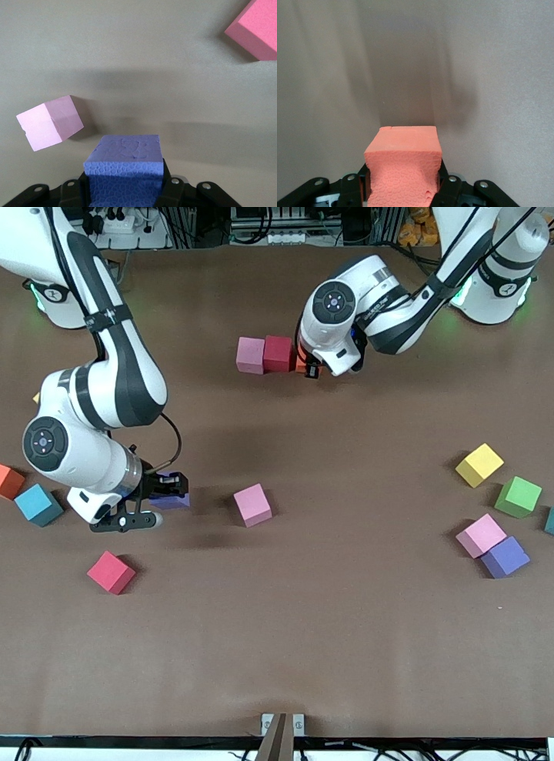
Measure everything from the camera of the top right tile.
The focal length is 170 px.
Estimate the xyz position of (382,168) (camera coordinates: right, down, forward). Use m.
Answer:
(-0.026, 0.048, 0.126)

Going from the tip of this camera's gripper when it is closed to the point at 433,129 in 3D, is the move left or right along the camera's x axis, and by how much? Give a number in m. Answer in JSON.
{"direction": "right", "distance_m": 0.027}

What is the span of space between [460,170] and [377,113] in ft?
0.386

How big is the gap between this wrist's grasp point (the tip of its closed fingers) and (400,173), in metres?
0.039

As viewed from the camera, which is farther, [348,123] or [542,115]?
[348,123]

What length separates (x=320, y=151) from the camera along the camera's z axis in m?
0.258

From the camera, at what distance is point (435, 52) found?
16.6 cm

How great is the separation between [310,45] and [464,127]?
0.713ft

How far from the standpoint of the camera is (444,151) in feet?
0.618

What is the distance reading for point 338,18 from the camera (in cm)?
19.3

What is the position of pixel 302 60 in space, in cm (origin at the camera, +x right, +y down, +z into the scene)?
(-15.5, -6.0, 22.5)

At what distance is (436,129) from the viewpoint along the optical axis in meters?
0.173

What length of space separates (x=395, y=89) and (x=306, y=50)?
0.136 metres

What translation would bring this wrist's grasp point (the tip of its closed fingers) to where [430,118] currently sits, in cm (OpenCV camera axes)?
(2.6, -4.7, 2.0)

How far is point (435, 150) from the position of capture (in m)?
0.126

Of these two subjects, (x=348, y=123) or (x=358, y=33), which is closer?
(x=358, y=33)

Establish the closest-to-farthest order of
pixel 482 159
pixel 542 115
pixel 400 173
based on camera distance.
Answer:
1. pixel 400 173
2. pixel 542 115
3. pixel 482 159

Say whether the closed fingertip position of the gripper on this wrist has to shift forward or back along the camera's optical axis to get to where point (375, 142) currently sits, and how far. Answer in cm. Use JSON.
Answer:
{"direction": "back", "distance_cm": 2.5}

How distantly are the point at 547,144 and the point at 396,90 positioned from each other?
156 millimetres

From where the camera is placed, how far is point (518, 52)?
0.143 metres

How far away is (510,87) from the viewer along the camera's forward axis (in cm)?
15.1

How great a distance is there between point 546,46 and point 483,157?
117 millimetres

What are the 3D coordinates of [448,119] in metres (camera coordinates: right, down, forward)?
(0.034, 0.015, 0.178)

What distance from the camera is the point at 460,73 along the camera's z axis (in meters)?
0.163

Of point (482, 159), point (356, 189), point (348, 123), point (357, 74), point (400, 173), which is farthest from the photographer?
point (348, 123)

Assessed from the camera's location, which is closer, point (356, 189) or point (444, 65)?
point (356, 189)

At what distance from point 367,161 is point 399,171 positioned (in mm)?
25
